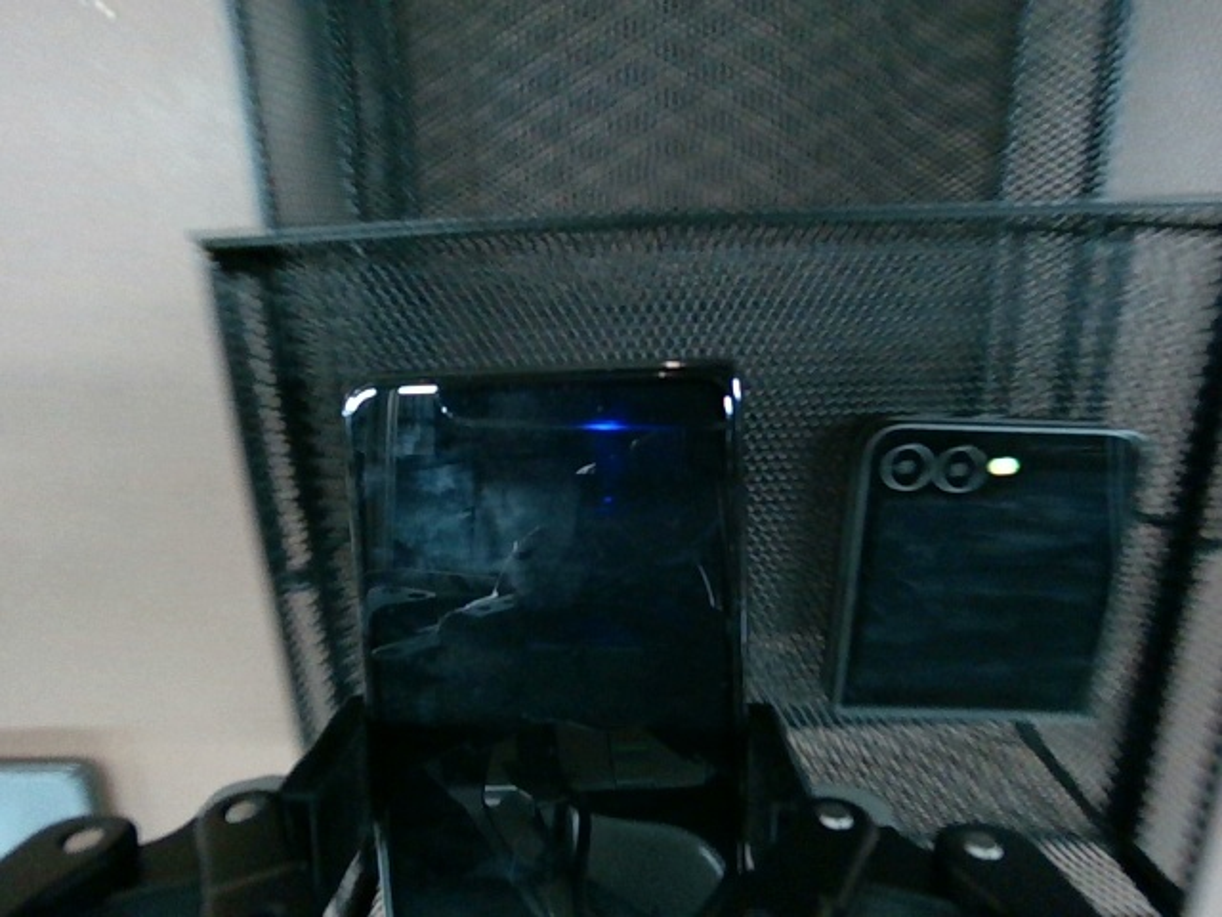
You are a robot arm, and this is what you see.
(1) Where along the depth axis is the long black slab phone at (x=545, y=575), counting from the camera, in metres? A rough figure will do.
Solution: Approximately 0.14 m.
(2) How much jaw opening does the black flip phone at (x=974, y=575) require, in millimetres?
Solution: Approximately 72 mm.
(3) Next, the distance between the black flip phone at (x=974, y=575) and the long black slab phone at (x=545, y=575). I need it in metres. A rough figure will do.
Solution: Approximately 0.12 m.
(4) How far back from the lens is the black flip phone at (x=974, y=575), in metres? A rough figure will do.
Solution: Approximately 0.19 m.
